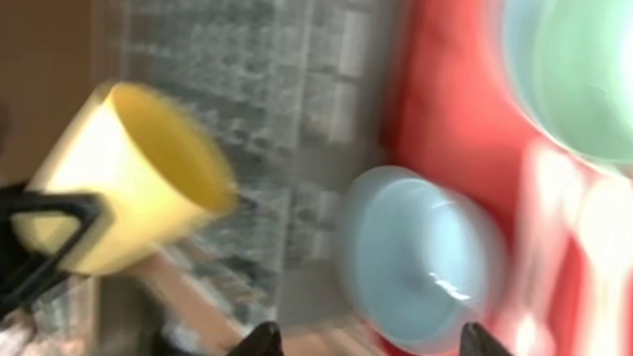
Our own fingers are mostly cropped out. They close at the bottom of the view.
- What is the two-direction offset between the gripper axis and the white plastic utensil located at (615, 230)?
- Right by 131 millimetres, then down by 61 millimetres
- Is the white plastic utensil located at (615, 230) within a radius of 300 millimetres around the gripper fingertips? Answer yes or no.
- Yes
